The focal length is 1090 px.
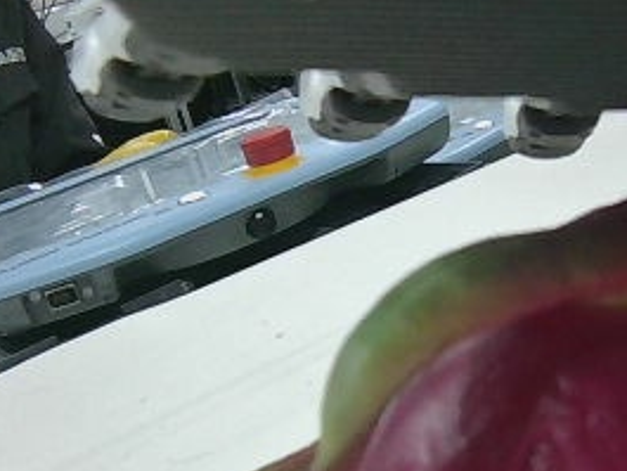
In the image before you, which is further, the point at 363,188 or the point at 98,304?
the point at 363,188

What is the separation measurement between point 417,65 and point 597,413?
0.149 ft

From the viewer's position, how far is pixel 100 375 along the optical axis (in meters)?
0.440

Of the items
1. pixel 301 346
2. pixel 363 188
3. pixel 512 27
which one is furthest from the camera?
pixel 363 188

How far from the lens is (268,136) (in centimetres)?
60.0

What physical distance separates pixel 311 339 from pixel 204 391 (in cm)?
4.5

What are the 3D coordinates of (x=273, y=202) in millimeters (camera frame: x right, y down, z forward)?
(-21, -17, 588)

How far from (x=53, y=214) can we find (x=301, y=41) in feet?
1.961

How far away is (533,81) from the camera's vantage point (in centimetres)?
9.1

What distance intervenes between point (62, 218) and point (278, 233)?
12.5 centimetres

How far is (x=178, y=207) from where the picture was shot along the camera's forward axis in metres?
0.585

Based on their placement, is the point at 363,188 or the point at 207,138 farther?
the point at 207,138

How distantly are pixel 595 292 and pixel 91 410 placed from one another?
1.020ft

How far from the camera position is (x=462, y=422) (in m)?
0.121

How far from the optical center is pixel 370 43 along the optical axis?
91 millimetres

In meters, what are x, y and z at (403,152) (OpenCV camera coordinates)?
(0.052, -0.047, 0.636)

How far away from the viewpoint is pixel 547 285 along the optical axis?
0.129 metres

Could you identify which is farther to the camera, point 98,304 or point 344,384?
point 98,304

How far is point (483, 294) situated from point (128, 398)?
0.299 metres

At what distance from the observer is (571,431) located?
0.375 ft

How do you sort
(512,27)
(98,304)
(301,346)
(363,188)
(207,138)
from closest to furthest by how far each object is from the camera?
(512,27) → (301,346) → (98,304) → (363,188) → (207,138)

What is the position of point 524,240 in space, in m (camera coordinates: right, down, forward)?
(0.026, 0.000, 0.136)

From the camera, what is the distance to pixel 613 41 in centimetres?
8.6
